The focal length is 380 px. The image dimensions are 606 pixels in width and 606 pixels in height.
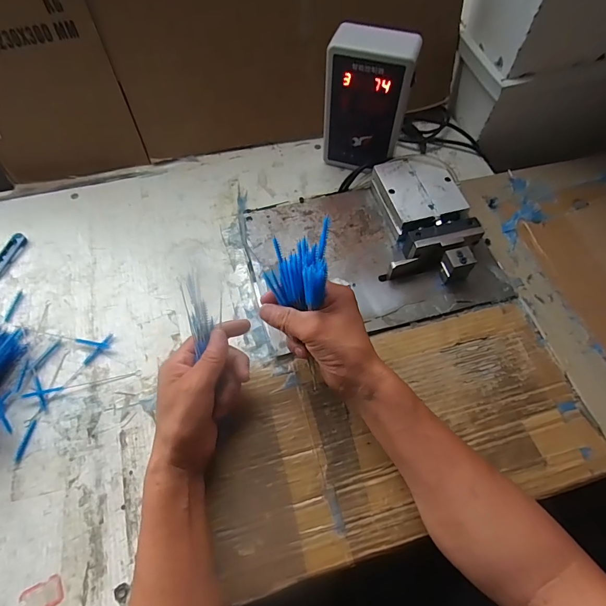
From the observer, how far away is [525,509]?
0.32 meters

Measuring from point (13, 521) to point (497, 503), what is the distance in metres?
0.46

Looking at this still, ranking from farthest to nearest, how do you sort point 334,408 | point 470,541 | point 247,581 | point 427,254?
point 427,254 > point 334,408 > point 247,581 > point 470,541

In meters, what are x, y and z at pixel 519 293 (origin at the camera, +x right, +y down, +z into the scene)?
(0.279, -0.012, 0.485)

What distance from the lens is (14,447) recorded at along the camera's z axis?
40.7 centimetres

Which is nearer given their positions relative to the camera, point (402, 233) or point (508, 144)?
point (402, 233)

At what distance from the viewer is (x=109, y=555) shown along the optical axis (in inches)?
14.18

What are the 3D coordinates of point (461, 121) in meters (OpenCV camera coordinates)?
(0.278, -0.319, 0.661)

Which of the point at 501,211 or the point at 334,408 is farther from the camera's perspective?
the point at 501,211

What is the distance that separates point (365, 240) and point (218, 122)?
0.34 metres

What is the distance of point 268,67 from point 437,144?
0.30 metres

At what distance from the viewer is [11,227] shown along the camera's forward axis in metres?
0.56

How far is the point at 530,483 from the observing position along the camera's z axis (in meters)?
0.39

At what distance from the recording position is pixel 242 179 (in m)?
0.60

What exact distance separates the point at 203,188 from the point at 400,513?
0.51 metres

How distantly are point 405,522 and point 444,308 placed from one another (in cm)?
24.3

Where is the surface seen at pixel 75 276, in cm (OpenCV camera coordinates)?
(-31.2, -3.7, 51.7)

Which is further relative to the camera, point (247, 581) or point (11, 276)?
point (11, 276)

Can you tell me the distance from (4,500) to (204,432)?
224 mm

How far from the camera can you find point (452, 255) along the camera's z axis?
0.46 metres

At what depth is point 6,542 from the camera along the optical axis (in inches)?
14.39

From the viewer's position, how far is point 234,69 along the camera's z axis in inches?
23.35

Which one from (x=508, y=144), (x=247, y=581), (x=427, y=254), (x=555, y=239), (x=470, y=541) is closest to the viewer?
(x=470, y=541)
